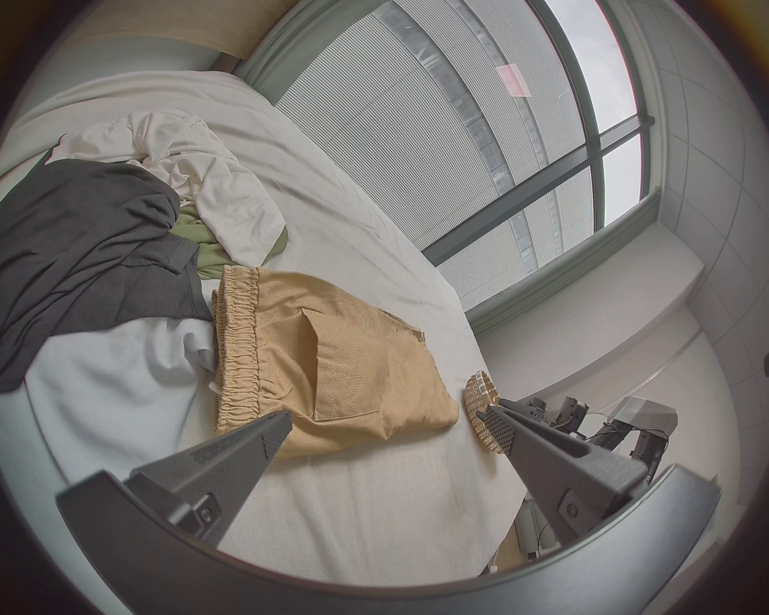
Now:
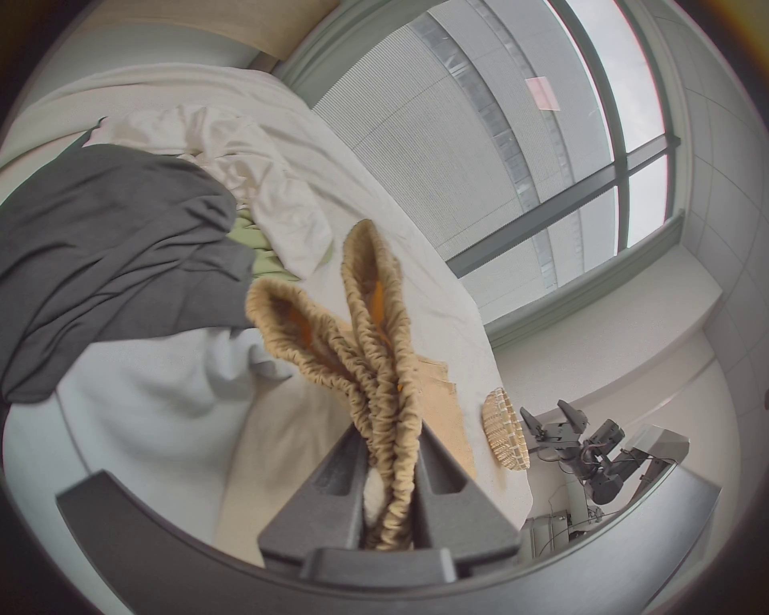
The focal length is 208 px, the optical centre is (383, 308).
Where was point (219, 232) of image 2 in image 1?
[160, 229]
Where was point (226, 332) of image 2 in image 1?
[164, 322]
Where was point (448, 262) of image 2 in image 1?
[424, 251]
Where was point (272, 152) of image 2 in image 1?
[218, 148]
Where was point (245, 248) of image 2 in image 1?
[187, 242]
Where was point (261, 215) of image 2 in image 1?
[205, 210]
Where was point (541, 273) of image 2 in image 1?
[521, 258]
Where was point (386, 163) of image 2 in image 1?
[354, 154]
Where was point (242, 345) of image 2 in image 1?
[180, 334]
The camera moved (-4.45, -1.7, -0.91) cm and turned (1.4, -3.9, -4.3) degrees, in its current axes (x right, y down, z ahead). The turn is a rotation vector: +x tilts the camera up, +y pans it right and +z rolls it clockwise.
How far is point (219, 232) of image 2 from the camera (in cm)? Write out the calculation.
Match in image 1: (160, 229)
Lens distortion: too large to triangulate
Depth ≈ 15.0 cm
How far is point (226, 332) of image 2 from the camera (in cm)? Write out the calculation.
Match in image 1: (164, 322)
Lens distortion: too large to triangulate
Depth ≈ 13.2 cm
